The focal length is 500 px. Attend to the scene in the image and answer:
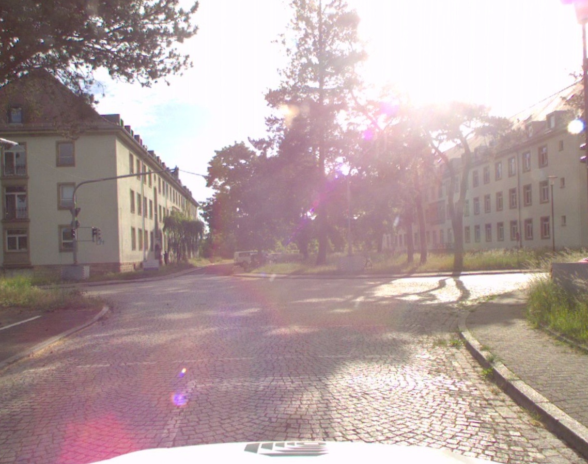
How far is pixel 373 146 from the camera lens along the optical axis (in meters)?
26.2

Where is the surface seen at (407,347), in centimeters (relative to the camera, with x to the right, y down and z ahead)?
(176, 179, 787)

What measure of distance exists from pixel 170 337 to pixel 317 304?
6.05 m

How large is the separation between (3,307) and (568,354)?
45.2 feet

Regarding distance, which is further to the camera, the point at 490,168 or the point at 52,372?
the point at 490,168

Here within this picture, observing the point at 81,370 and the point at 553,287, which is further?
the point at 553,287

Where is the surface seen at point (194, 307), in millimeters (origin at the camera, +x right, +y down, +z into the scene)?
(-2867, 2138, 14078)

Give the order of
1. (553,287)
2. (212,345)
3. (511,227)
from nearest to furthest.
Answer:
1. (212,345)
2. (553,287)
3. (511,227)

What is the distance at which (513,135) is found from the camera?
28.5 metres

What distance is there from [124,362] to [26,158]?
39639 millimetres

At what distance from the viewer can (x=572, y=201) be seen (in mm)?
46294

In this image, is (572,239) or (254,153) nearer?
(572,239)

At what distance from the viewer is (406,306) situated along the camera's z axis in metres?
13.5

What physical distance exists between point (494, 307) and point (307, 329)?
17.1 feet

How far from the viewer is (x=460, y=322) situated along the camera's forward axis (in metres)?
10.1

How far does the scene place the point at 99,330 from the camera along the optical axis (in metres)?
10.6

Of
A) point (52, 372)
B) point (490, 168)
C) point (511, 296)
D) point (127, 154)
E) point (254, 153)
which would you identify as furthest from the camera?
point (490, 168)

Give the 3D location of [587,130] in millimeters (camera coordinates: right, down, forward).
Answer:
(4589, -1568, 8120)

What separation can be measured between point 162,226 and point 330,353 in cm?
5743

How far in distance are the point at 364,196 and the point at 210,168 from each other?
71.6 ft

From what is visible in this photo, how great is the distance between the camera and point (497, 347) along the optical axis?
24.0 ft

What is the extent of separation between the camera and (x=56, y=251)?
40566 mm

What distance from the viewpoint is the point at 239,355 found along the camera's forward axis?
725 centimetres
